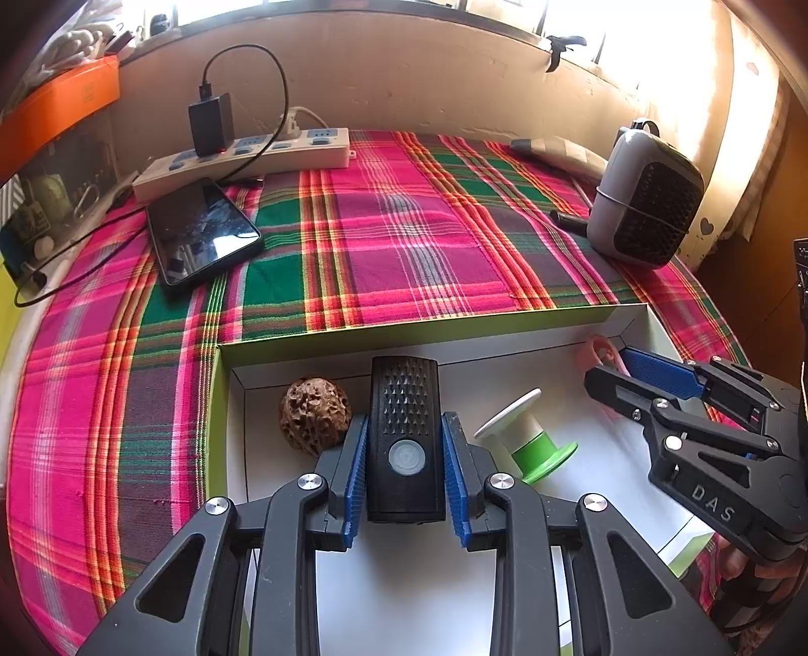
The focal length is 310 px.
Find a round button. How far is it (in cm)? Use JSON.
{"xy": [407, 458], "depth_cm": 10.3}
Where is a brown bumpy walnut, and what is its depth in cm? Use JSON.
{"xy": [314, 415], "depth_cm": 10.4}
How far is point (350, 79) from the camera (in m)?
0.32
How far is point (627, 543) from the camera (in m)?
0.05
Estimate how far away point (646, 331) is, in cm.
15.9
